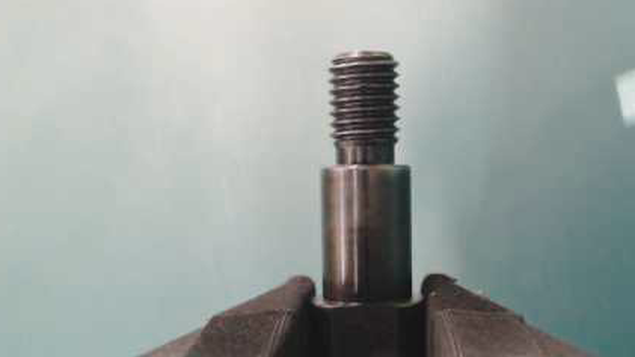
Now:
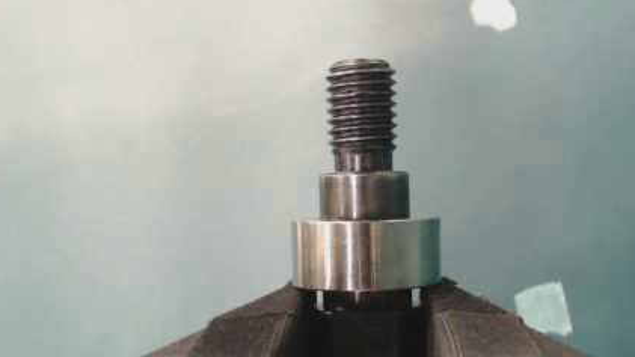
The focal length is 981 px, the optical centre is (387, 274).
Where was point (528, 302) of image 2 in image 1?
[630, 91]
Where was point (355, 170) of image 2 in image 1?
moved
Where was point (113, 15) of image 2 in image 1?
out of view
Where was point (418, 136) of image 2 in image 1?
out of view
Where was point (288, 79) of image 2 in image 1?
out of view
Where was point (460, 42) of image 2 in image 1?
out of view
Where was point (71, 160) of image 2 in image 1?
out of view
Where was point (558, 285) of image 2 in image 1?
out of view
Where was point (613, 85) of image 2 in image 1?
out of view
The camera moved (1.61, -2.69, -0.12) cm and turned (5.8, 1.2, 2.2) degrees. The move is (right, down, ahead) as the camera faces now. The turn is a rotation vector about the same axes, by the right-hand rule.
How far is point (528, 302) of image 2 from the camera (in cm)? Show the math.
Match in image 1: (630, 91)
Lens distortion: small
With the camera's turn undone = (630, 91) rotated by (-5.8, -1.2, -2.2) degrees = (600, 184)
Shift in y = 184 - 302 = -118 px
Pixels from centre = 184 - 274 = -90 px
Depth = (focal length · move down - pixels from centre · move ahead) / shift = (981 · (-2.69) - (-90) · (-0.12)) / (-118) = (-2638.89 - 10.8) / (-118) = -2649.69 / (-118) = 22.5 cm
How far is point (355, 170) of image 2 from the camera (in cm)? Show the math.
Match in image 1: it moved, so can't triangulate
Estimated depth ≈ 15.4 cm
